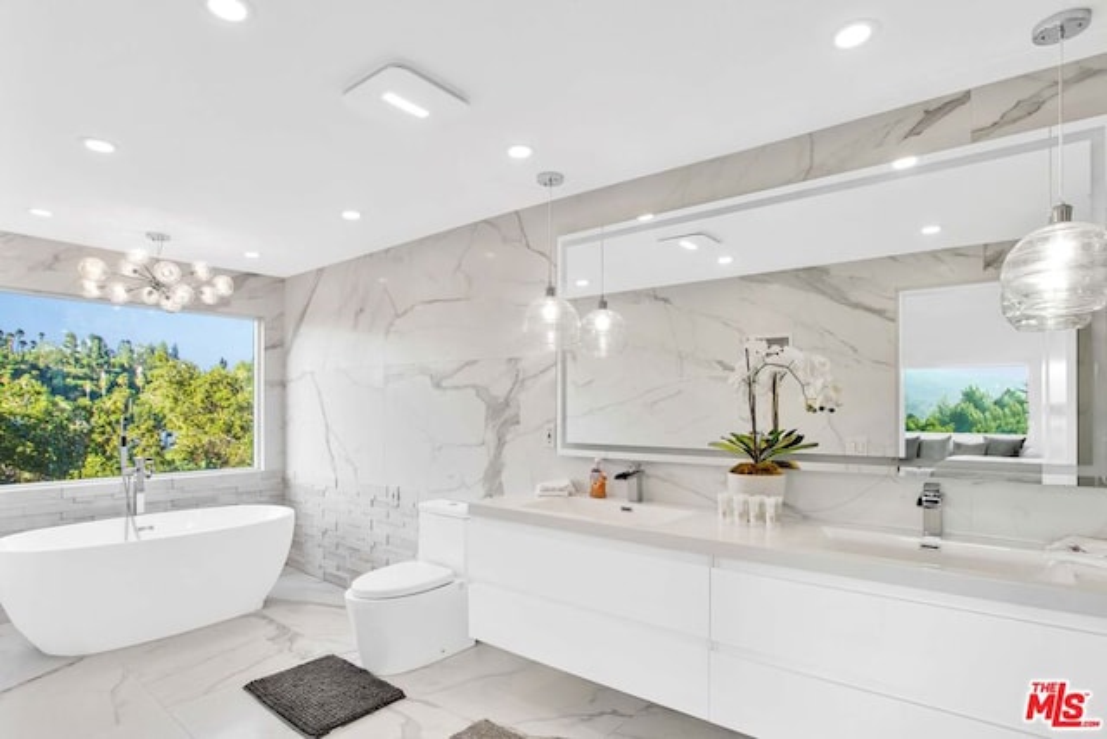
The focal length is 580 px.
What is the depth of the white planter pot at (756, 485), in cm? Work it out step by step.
Opposite edges: (726, 481), (785, 486)
Physical span ≈ 24.1 cm
Span in the image = sqrt((785 - 726)^2 + (486 - 481)^2) = 59 px
Distance = focal length * physical span / span in the image = 580 * 24.1 / 59 = 236.9 cm
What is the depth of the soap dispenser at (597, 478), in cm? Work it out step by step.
Opposite edges: (598, 457), (597, 498)
Physical span ≈ 21.2 cm
Span in the image = sqrt((598 - 597)^2 + (498 - 457)^2) = 41 px
Distance = focal length * physical span / span in the image = 580 * 21.2 / 41 = 299.9 cm
